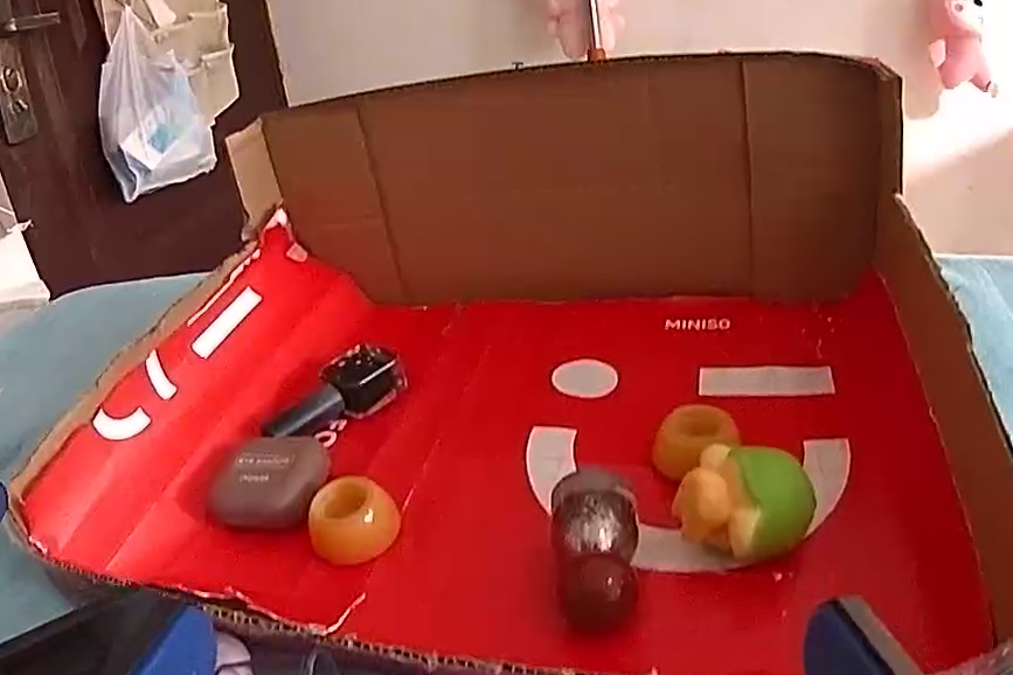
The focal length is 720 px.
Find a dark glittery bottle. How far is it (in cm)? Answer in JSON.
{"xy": [596, 535], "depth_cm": 23.4}
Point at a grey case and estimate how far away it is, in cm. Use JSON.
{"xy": [266, 481], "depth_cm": 29.1}
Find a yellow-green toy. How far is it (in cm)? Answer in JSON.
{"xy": [744, 500], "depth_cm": 22.3}
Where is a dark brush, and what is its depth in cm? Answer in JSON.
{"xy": [340, 392], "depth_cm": 34.8}
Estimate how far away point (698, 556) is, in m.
0.246
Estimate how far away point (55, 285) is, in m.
0.894
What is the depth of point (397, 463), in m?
0.315
